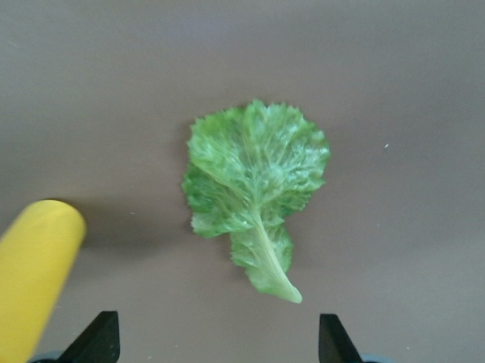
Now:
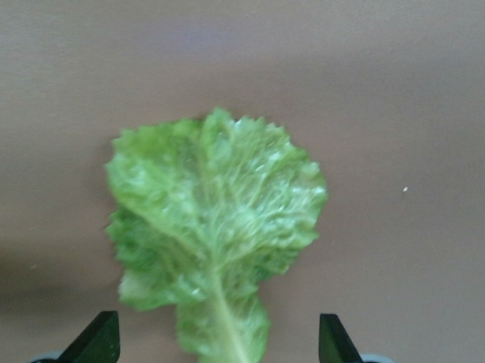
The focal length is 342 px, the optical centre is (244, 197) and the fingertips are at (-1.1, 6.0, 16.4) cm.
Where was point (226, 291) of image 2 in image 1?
[263, 222]
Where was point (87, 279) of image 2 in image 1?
[168, 220]
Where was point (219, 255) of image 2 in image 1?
[259, 198]
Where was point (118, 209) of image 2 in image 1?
[188, 170]
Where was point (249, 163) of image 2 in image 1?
[277, 134]
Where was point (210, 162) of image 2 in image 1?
[251, 136]
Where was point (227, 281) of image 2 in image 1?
[263, 216]
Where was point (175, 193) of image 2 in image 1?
[229, 157]
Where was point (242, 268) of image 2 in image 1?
[273, 207]
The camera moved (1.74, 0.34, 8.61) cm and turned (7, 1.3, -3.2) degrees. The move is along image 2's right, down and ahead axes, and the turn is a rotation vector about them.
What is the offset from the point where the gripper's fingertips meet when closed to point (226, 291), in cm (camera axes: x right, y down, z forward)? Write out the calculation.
Same point in image 1: (263, 222)
Lens distortion: small
Corrected for the turn = (263, 222) rotated by (-7, -1.3, 3.2) degrees = (253, 265)
Disparity in x = 253 − 226 = 27 px
Pixels from centre = 253 − 244 = 9 px
Depth = (focal length × move right − pixels from centre × move ahead) ÷ disparity = (342 × 1.74 − 9 × 8.61) ÷ 27 = (595.08 − 77.49) ÷ 27 = 517.59 ÷ 27 = 19.2 cm
Right of the camera = (x − centre x) × depth ÷ focal length = (226 − 244) × 19.2 ÷ 342 = -1.0 cm
Down from the camera = (y − centre y) × depth ÷ focal length = (291 − 197) × 19.2 ÷ 342 = 5.3 cm
From the fingertips = (right, down, depth) − fingertips = (-1.0, 5.3, 19.2) − (-1.1, 6.0, 16.4) = (0.1, -0.7, 2.8) cm
Between the fingers? no
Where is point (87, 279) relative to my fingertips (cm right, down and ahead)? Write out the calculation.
Same point in image 1: (168, 220)
Lens distortion: small
Corrected for the turn = (168, 220) rotated by (-7, -1.3, 3.2) degrees = (156, 258)
Disparity in x = 156 − 87 = 69 px
Pixels from centre = 156 − 244 = -88 px
Depth = (focal length × move right − pixels from centre × move ahead) ÷ disparity = (342 × 1.74 − (-88) × 8.61) ÷ 69 = (595.08 − (-757.68)) ÷ 69 = 1352.76 ÷ 69 = 19.6 cm
Right of the camera = (x − centre x) × depth ÷ focal length = (87 − 244) × 19.6 ÷ 342 = -9.0 cm
Down from the camera = (y − centre y) × depth ÷ focal length = (279 − 197) × 19.6 ÷ 342 = 4.7 cm
From the fingertips = (right, down, depth) − fingertips = (-9.0, 4.7, 19.6) − (-1.1, 6.0, 16.4) = (-7.9, -1.3, 3.2) cm
Between the fingers? no
